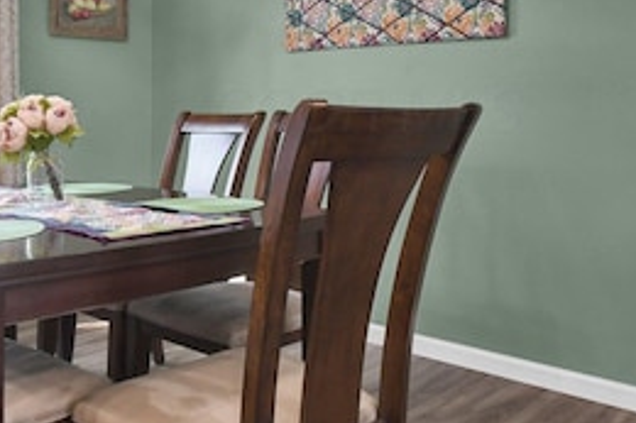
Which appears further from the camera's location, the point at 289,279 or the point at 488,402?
the point at 488,402

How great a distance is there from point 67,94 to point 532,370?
2.83m

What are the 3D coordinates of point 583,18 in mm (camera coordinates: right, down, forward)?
(982, -715, 2576)

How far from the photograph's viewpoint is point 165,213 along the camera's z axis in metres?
1.84

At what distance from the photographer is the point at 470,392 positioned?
2794 millimetres

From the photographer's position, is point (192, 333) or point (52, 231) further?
point (192, 333)

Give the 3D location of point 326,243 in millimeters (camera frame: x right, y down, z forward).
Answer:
(17, 45, 1198)

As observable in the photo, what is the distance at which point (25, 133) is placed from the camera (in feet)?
6.42

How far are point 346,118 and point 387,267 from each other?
7.14ft

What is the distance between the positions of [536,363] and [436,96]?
113 centimetres

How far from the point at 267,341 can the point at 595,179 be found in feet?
5.97

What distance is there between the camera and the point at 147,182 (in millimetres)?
4479

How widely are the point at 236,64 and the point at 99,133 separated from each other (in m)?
0.93

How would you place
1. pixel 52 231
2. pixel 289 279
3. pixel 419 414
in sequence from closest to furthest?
pixel 289 279 → pixel 52 231 → pixel 419 414

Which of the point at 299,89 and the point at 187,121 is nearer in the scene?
the point at 187,121

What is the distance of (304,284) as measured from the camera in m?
1.90

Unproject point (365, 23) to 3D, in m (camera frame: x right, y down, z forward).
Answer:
(0.22, -0.86, 3.25)

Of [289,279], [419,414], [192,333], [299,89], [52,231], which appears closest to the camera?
[289,279]

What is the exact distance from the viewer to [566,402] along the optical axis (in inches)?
106

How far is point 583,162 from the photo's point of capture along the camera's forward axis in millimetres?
2643

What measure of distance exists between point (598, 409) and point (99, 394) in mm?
1800

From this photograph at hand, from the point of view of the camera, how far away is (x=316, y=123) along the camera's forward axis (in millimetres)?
1044

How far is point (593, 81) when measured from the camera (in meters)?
2.58
